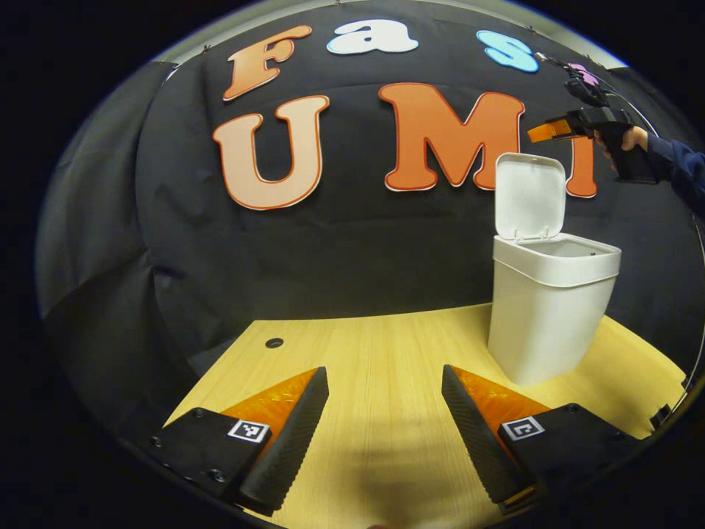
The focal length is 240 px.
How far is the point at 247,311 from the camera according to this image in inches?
26.48

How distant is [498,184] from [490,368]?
451 millimetres

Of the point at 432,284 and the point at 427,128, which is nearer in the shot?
the point at 427,128

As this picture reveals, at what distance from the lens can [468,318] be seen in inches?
23.75

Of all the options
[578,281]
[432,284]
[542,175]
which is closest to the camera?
[578,281]

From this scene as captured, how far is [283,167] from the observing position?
0.468m

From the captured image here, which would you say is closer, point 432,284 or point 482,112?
point 482,112

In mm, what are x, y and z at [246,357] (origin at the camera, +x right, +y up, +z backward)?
(-287, -271, -529)

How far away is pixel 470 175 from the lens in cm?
46.2

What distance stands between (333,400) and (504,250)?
0.461m

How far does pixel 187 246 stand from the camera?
1.719 feet

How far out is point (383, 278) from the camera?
60.7 centimetres

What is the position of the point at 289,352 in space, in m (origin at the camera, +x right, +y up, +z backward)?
(-0.167, -0.253, -0.552)

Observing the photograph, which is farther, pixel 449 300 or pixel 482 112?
pixel 449 300

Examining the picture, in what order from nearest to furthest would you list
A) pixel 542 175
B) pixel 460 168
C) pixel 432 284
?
1. pixel 542 175
2. pixel 460 168
3. pixel 432 284

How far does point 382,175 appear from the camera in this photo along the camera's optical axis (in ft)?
1.549

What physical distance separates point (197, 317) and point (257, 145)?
1.809 ft

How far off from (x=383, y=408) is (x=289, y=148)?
0.628m

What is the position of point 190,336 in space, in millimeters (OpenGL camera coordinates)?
(-499, -236, -557)

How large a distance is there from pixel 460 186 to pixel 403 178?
0.137 metres

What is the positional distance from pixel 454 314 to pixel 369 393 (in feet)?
1.253

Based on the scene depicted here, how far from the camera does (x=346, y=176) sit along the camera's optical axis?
478 mm

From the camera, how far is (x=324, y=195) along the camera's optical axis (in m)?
0.499
